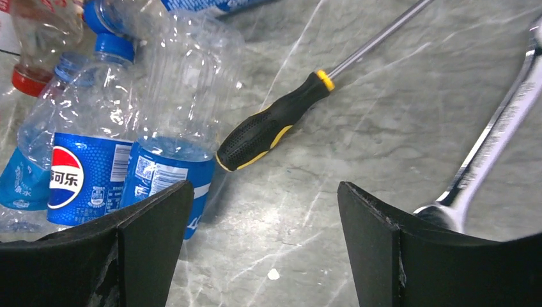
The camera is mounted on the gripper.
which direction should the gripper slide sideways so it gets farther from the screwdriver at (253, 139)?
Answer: right
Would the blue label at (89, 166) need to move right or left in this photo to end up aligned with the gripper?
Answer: right
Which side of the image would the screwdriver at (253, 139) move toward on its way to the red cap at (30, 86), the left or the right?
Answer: left
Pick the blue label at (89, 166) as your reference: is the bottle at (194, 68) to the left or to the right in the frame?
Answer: right
